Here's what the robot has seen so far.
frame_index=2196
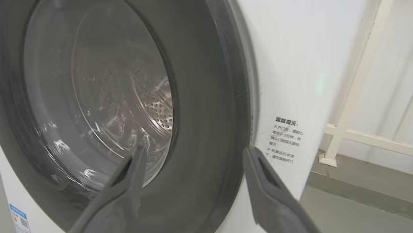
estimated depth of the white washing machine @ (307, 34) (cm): 22.0
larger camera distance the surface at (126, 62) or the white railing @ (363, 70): white railing @ (363, 70)
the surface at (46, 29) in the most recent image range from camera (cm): 34.1
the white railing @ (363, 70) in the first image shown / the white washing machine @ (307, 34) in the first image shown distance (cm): 83.1
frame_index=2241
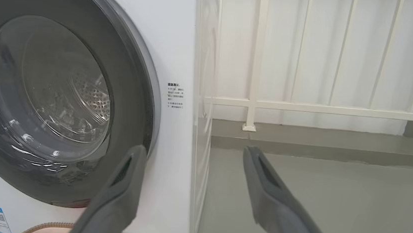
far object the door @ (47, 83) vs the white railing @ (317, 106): white railing
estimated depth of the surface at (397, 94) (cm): 127.8
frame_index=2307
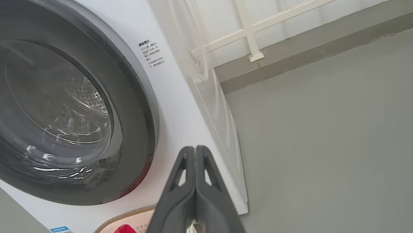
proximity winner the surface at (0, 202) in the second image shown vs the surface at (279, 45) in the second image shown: surface at (0, 202) in the second image shown
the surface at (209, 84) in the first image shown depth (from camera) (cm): 21.8
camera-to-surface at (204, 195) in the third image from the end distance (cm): 25.8
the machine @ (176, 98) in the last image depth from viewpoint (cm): 44.8
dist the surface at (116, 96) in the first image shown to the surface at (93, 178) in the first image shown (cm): 15.8
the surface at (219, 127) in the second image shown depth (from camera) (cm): 129.0
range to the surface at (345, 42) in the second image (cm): 114.2
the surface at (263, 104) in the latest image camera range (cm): 100.4
